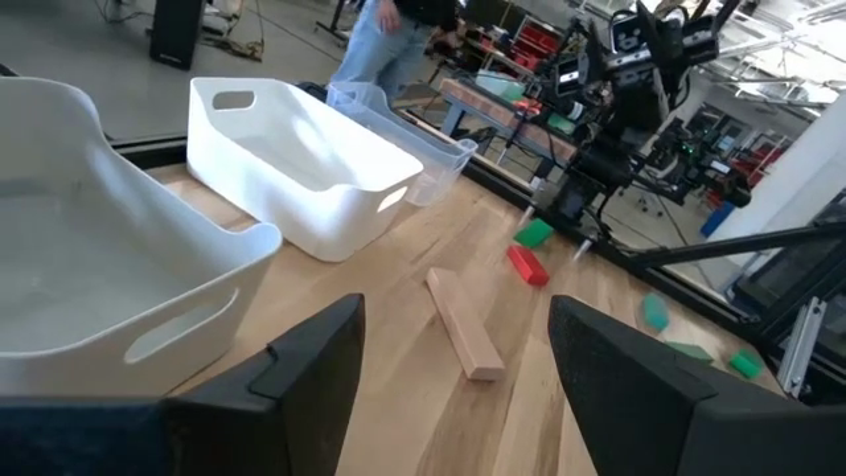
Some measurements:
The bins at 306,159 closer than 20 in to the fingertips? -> Yes
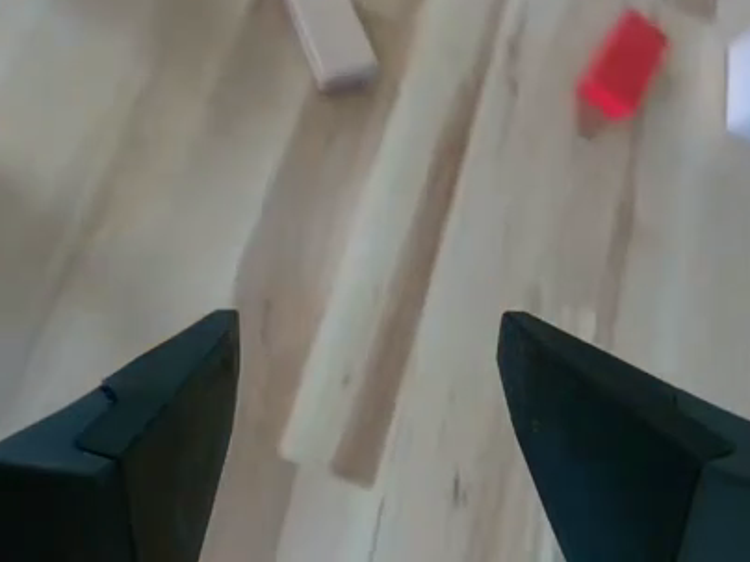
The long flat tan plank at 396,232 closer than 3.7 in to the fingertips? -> No
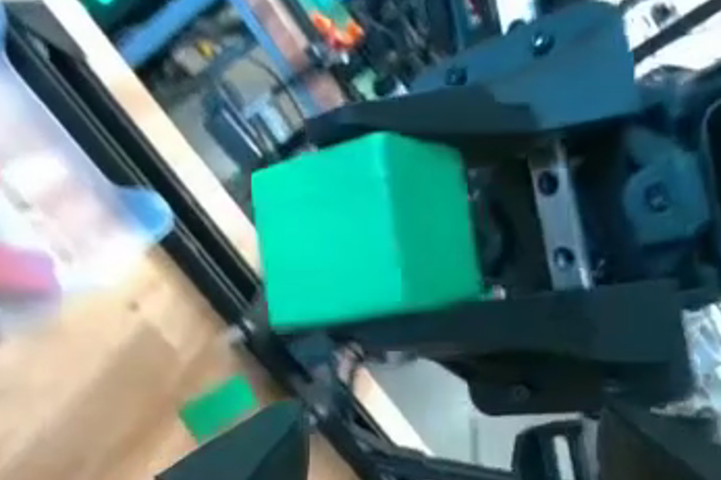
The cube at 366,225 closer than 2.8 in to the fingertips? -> Yes
